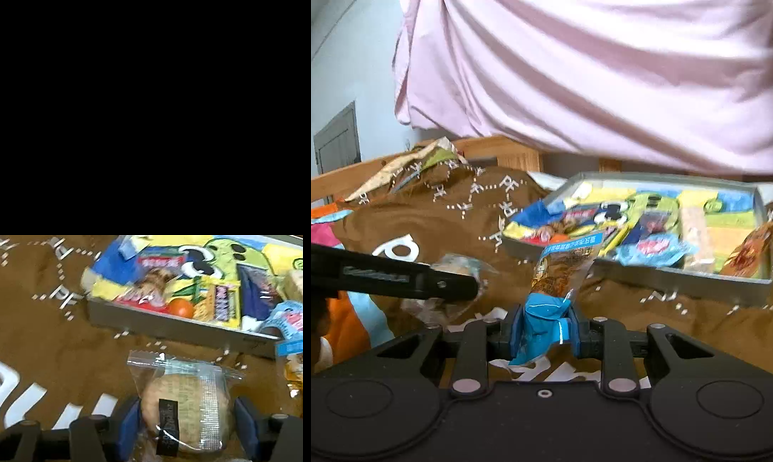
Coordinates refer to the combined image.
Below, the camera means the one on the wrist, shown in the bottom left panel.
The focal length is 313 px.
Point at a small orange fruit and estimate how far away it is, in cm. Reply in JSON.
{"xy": [184, 310], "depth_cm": 30.3}
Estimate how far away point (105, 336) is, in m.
0.29
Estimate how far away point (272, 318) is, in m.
0.32
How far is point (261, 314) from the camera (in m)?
0.34
